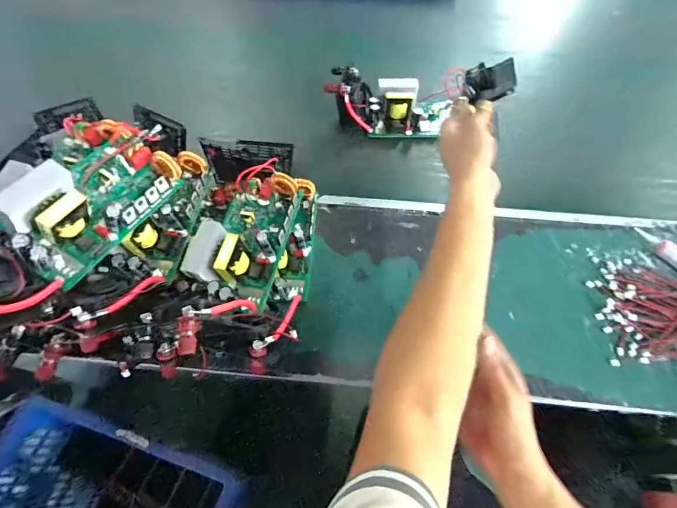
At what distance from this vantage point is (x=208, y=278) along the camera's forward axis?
0.46 metres

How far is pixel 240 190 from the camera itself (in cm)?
54.5

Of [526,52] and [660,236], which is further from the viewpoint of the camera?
[526,52]

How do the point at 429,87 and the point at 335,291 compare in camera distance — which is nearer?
the point at 335,291

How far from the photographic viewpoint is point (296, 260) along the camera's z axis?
0.56 m

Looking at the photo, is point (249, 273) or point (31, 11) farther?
point (31, 11)

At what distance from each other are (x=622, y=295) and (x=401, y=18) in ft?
3.09

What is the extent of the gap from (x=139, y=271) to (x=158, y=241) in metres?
0.05

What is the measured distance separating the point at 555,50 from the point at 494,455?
1457 mm

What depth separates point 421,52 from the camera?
1.09m

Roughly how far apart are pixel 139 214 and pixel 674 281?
0.71m

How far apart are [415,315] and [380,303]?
16.3cm

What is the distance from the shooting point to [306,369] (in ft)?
1.64

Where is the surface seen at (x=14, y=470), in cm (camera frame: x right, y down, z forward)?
(-71.2, 47.7, 86.7)

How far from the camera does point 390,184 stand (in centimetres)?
74.4

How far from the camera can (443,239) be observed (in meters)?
0.39

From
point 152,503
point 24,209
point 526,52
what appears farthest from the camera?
point 526,52

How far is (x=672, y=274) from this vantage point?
51.5 centimetres

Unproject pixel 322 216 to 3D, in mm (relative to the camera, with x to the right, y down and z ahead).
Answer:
(-25, -59, 603)

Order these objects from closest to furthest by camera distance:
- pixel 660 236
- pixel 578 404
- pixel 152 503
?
pixel 578 404
pixel 660 236
pixel 152 503

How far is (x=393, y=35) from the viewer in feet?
3.64

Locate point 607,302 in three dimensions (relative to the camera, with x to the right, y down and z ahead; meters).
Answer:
(0.359, 0.065, 0.495)

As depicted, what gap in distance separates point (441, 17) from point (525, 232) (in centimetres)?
78.1
